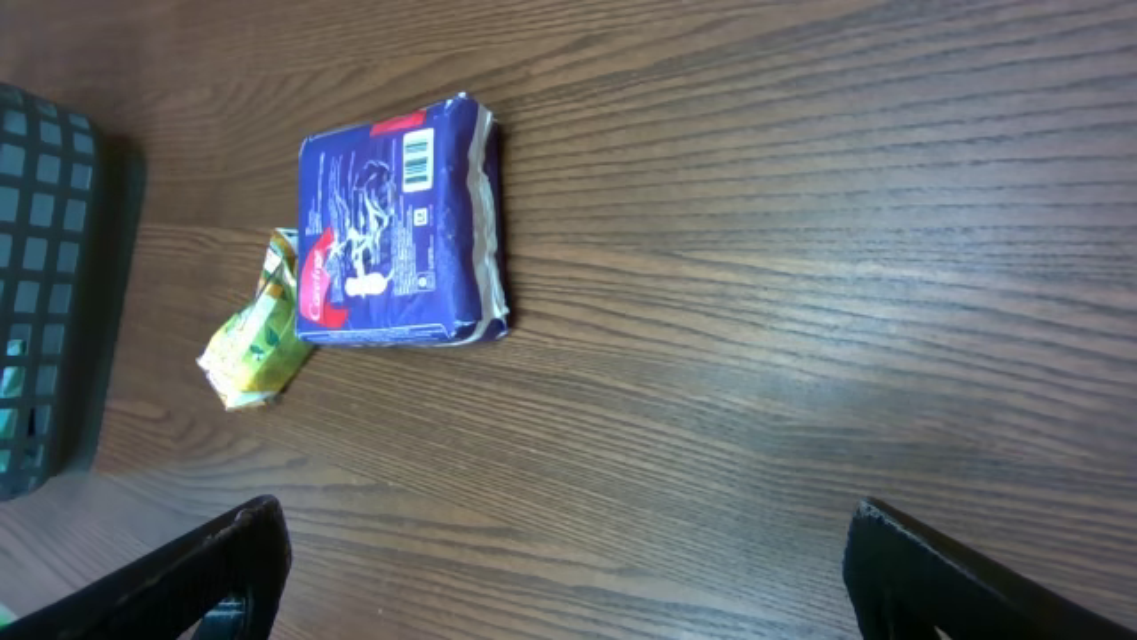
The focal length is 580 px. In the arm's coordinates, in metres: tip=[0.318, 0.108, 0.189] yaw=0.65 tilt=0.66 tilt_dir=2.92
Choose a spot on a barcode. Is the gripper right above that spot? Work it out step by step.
Barcode: pixel (420, 139)
Spot straight below the gripper: (752, 414)
Gap right in the image ≈ -0.157 m
Gap up in the image ≈ 0.140 m
Image right, in the arm's axes = (cos(yaw), sin(yaw)) = (cos(0.65), sin(0.65)) = (0.796, 0.605)
Image up, in the arm's axes = (-sin(yaw), cos(yaw)) = (-0.605, 0.796)
Move = gap right × image right + gap up × image up = -0.157 × (0.796, 0.605) + 0.140 × (-0.605, 0.796) = (-0.210, 0.016) m
Target = tip + move = (0.318, 0.108) + (-0.210, 0.016) = (0.108, 0.124) m
Length of the move = √((-0.210)² + 0.016²) = 0.211 m
Lined up (within 0.02 m)? 0.211 ≥ 0.02, so no
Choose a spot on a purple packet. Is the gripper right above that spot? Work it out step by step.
Purple packet: pixel (400, 194)
Spot straight below the gripper: (752, 414)
Gap right in the image ≈ -0.169 m
Gap up in the image ≈ 0.111 m
Image right, in the arm's axes = (cos(yaw), sin(yaw)) = (cos(0.65), sin(0.65)) = (0.796, 0.605)
Image up, in the arm's axes = (-sin(yaw), cos(yaw)) = (-0.605, 0.796)
Move = gap right × image right + gap up × image up = -0.169 × (0.796, 0.605) + 0.111 × (-0.605, 0.796) = (-0.202, -0.014) m
Target = tip + move = (0.318, 0.108) + (-0.202, -0.014) = (0.116, 0.094) m
Length of the move = √((-0.202)² + (-0.014)²) = 0.202 m
Lined up (within 0.02 m)? 0.202 ≥ 0.02, so no
